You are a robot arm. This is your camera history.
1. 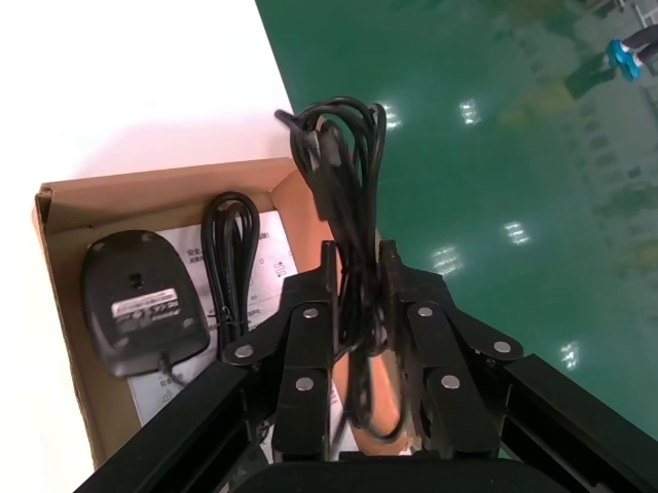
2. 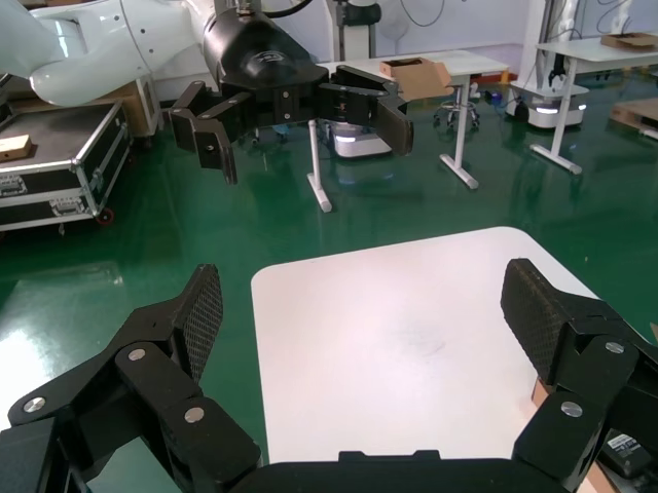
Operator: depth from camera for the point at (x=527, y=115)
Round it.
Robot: ~365 centimetres.
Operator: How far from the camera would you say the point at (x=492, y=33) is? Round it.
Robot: ~408 centimetres.
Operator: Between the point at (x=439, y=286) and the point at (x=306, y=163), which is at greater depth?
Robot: The point at (x=306, y=163).
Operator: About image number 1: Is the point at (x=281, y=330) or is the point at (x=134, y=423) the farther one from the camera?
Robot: The point at (x=134, y=423).
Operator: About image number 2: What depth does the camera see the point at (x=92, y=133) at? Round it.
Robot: ~257 centimetres.
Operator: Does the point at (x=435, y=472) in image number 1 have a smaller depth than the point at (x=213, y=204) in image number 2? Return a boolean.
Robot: True
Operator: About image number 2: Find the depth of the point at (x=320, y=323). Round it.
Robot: ~76 centimetres.
